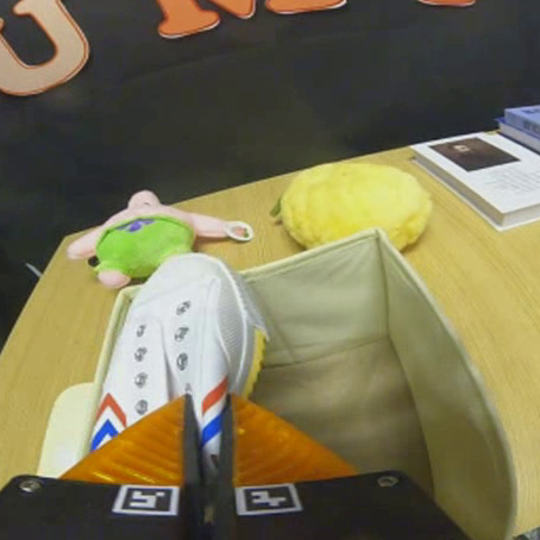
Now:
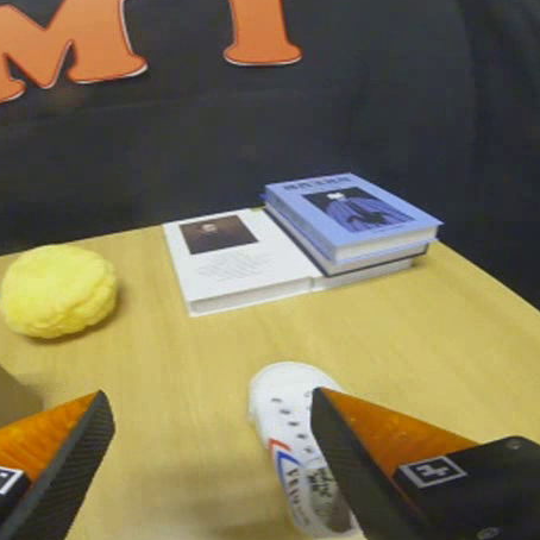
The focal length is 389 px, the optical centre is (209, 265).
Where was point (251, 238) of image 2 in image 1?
[511, 157]
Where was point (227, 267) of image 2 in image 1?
[513, 181]
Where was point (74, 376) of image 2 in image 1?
hidden
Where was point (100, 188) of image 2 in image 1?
[323, 113]
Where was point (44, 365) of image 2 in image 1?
hidden
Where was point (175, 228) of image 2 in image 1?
[428, 149]
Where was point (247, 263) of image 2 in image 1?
[528, 178]
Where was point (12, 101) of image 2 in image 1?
[208, 32]
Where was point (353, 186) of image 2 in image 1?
out of view
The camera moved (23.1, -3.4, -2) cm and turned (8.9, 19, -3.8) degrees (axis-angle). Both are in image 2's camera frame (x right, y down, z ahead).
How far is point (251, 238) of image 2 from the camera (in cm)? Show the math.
In image 1: (511, 157)
Lens distortion: too large to triangulate
Depth by eye ~ 60.0 cm
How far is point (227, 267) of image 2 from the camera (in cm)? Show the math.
In image 1: (513, 181)
Lens distortion: too large to triangulate
Depth by eye ~ 52.8 cm
